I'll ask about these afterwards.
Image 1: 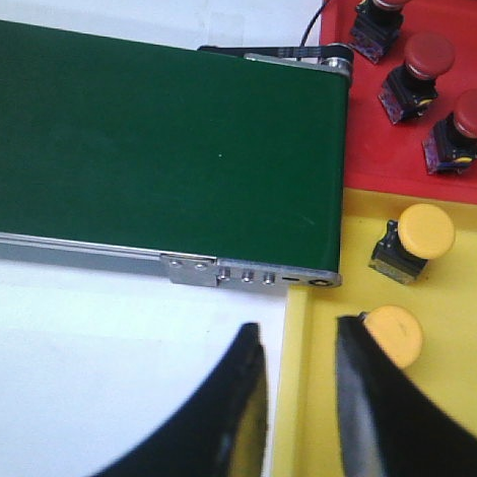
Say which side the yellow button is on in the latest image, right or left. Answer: right
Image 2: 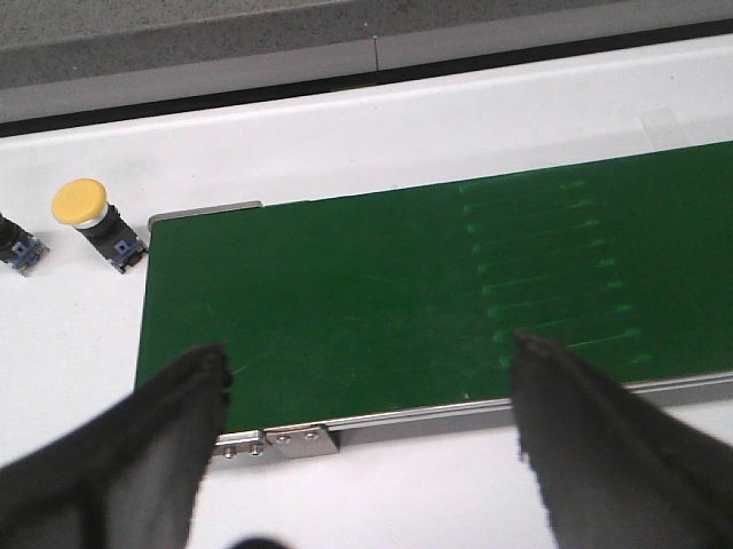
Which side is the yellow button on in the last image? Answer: left
